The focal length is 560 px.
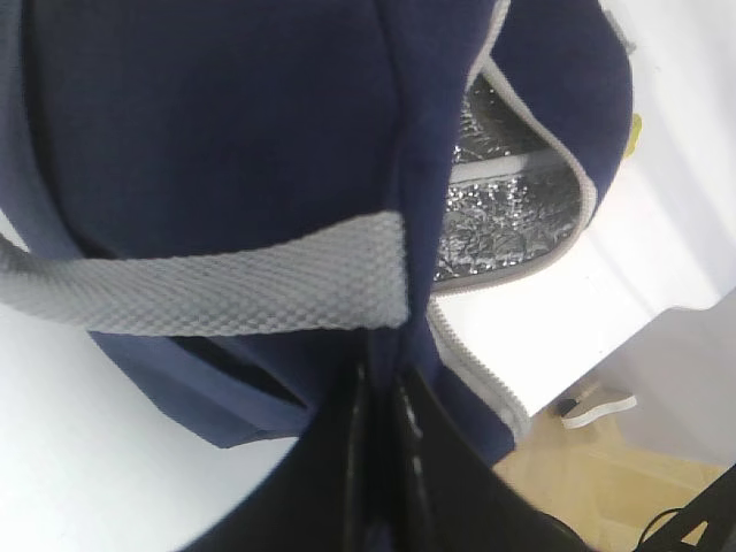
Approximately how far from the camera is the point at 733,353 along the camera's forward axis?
1051mm

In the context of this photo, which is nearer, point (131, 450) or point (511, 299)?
point (131, 450)

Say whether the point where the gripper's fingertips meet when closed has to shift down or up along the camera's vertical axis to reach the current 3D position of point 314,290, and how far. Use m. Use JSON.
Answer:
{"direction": "up", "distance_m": 0.025}

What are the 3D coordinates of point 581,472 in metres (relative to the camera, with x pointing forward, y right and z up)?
(1.397, 0.522, -0.527)

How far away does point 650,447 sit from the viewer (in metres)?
1.354

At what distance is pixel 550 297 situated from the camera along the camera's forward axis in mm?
385

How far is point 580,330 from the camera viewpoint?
396 millimetres

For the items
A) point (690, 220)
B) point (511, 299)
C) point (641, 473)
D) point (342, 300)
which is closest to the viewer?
point (342, 300)

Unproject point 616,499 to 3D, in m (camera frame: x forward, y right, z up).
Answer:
(1.443, 0.629, -0.613)

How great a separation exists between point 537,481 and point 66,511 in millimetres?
1278

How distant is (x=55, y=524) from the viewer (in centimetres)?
23.8

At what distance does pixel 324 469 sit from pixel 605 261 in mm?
382

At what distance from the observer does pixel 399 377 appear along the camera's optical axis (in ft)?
0.352

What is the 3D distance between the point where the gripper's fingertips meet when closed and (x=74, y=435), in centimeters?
18.4

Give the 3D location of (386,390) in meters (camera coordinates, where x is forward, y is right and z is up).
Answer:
(0.104, 0.003, -0.025)

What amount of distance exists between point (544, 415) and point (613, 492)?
307 millimetres

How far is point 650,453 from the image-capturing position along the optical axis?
1391 millimetres

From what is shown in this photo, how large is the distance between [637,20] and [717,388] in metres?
0.924

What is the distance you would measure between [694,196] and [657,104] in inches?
3.27

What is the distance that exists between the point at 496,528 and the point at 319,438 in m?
0.031

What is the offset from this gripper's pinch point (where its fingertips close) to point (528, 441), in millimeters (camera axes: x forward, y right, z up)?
(1203, 371, -396)

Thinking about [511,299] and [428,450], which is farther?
[511,299]

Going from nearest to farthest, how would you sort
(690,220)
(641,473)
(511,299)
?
(511,299) < (690,220) < (641,473)

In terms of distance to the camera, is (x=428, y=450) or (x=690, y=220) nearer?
(x=428, y=450)

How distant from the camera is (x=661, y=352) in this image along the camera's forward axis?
1.186 metres

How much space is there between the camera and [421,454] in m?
0.082

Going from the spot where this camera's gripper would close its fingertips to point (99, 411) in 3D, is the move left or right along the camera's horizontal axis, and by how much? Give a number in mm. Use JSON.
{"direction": "left", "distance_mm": 120}
